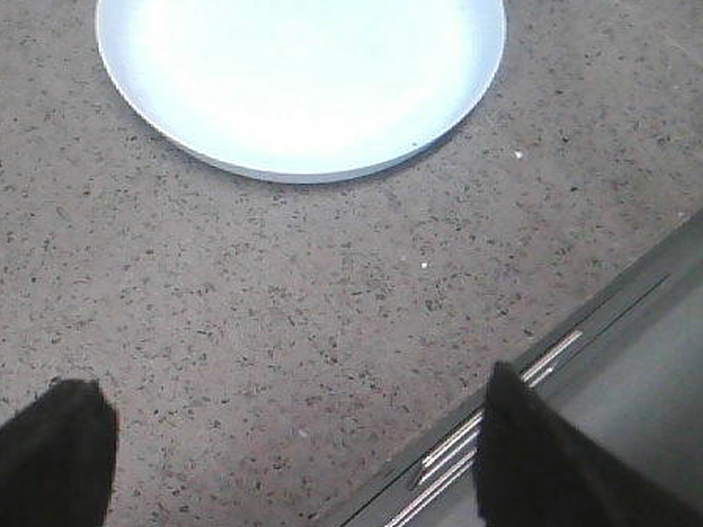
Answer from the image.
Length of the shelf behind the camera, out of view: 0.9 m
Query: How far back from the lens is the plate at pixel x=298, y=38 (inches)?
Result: 14.3
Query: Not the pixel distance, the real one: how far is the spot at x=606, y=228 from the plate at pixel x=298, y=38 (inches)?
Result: 6.4
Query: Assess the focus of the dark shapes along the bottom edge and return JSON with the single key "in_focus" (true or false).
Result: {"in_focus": false}
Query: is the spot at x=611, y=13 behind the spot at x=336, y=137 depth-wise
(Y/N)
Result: Y
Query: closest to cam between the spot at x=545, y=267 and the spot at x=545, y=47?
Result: spot at x=545, y=267
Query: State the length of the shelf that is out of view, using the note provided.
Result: The shelf is 0.9 m long.
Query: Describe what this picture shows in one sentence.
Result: A pale, round plate sits on a speckled brownish-grey surface, with two dark, blurry gripper fingers at the bottom and a grey area with shiny metallic strips at the lower right.
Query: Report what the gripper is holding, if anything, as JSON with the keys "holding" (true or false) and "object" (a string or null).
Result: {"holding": false, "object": null}
